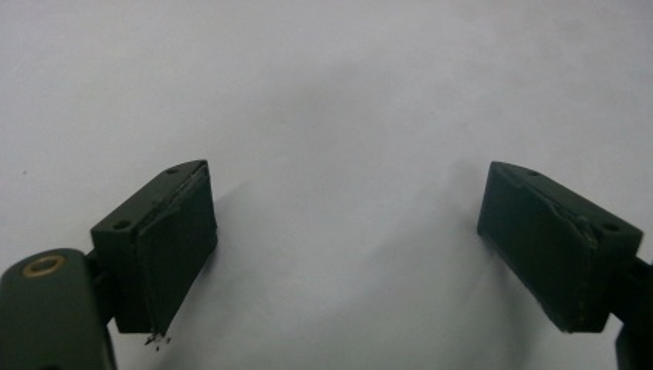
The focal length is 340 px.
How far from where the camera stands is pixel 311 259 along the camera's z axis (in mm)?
99

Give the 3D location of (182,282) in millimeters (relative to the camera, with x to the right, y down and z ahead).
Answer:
(-32, 22, 75)

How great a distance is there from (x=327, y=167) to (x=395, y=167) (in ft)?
0.075

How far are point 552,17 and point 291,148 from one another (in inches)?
5.18

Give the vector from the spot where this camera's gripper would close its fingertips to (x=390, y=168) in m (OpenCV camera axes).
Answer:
(0.012, -0.007, 0.001)

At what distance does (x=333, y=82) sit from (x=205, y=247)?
0.250ft

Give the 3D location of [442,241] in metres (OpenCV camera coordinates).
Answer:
(0.036, 0.017, 0.103)

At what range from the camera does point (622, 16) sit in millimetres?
148

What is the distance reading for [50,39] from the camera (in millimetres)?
133

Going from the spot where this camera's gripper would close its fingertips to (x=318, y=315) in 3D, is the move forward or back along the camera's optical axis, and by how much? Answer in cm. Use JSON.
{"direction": "back", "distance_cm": 1.9}

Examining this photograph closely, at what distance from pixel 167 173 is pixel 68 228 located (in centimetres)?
4.6

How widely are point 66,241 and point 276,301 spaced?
6.6 cm

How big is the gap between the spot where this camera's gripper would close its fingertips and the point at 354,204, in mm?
6

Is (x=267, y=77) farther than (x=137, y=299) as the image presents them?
Yes

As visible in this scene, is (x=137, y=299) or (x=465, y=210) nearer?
(x=137, y=299)

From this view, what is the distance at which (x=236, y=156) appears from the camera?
0.371ft

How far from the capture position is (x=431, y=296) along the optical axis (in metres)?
0.096

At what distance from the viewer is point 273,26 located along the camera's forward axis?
0.457 ft

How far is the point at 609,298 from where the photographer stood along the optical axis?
0.196 feet

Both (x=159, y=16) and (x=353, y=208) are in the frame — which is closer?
(x=353, y=208)

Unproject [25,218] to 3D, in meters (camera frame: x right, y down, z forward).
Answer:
(-0.092, 0.010, 0.102)

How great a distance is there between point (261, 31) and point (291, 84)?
0.101ft

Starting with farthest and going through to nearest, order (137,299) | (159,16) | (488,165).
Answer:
(159,16)
(488,165)
(137,299)

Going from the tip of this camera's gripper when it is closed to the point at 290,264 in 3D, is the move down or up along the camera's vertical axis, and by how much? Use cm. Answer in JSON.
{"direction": "down", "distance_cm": 2.1}

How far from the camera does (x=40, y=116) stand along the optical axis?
0.118m

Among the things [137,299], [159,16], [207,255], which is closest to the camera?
[137,299]

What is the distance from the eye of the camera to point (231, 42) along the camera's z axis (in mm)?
135
